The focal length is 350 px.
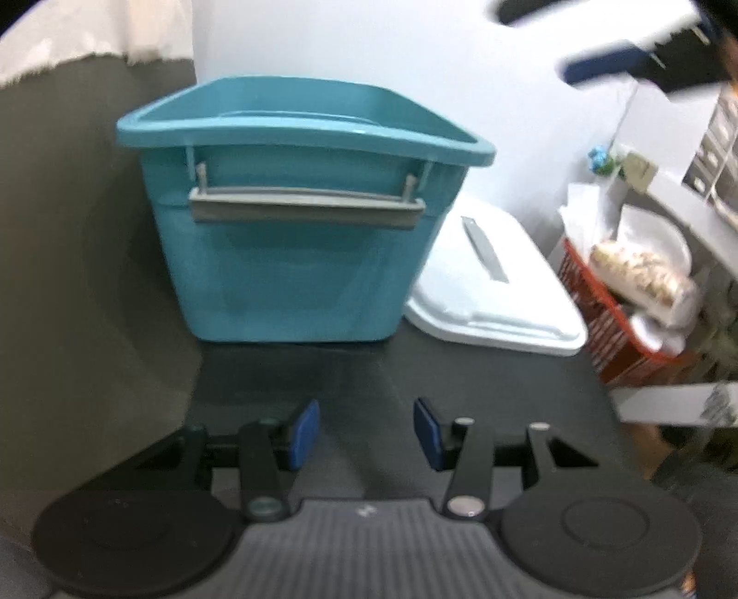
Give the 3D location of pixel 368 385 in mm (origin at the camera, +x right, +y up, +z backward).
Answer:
(2, -39, -223)

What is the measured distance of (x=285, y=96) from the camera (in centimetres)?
30.4

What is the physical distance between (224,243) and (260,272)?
0.028 m

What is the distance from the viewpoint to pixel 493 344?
0.892 feet

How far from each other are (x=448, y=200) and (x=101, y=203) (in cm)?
21.2

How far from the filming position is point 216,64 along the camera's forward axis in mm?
314

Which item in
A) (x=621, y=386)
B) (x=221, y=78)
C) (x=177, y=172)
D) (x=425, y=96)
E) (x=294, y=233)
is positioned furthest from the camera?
(x=425, y=96)

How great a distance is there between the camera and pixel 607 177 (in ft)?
1.202

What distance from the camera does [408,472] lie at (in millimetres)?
183

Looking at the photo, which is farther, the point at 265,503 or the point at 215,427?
the point at 215,427

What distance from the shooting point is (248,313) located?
20.3cm

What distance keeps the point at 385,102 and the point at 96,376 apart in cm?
35.9

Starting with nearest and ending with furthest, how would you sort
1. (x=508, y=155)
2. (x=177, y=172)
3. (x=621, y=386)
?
(x=177, y=172)
(x=621, y=386)
(x=508, y=155)

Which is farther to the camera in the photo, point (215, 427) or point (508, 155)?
point (508, 155)

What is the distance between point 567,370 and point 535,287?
0.094 m

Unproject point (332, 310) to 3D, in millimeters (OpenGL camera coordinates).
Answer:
(-21, 10, -215)

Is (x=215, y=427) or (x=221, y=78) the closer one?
(x=215, y=427)

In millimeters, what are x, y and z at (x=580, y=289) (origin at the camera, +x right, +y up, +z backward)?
(267, 46, -363)

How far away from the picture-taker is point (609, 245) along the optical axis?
1.072 ft

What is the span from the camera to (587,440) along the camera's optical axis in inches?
8.67

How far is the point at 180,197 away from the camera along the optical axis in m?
0.134

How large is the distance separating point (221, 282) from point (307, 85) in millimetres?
267

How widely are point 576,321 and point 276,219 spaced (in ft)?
0.998
